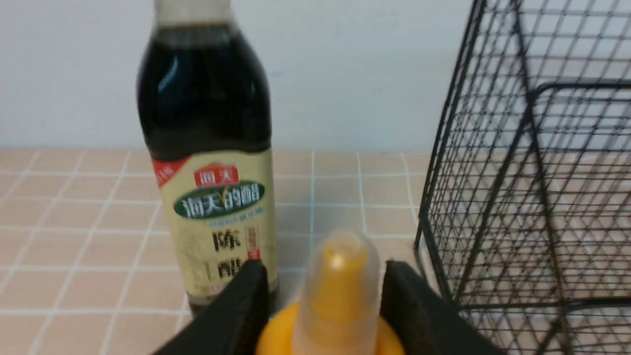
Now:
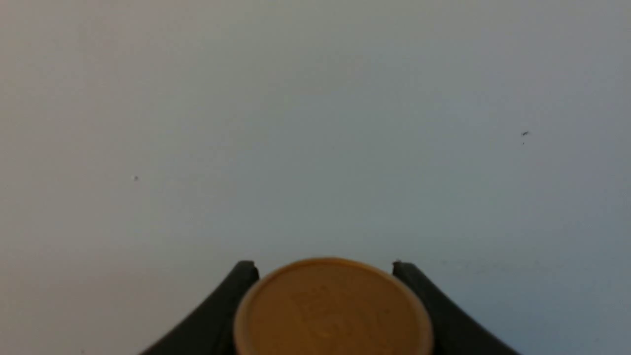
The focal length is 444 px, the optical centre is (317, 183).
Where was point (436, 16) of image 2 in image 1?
out of view
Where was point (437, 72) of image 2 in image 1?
out of view
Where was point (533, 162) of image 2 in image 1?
out of view
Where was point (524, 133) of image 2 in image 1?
out of view
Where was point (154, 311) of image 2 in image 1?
out of view
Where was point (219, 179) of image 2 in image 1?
out of view
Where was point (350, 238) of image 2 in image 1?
out of view
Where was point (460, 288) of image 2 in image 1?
out of view
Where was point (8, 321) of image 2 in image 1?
out of view
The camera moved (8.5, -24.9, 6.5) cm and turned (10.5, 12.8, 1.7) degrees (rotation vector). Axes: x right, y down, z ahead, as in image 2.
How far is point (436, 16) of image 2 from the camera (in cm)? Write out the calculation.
Same point in image 1: out of view, so can't triangulate
Depth ~ 24.7 cm
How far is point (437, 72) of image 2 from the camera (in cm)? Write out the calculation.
Same point in image 1: out of view, so can't triangulate
Depth ~ 26.5 cm
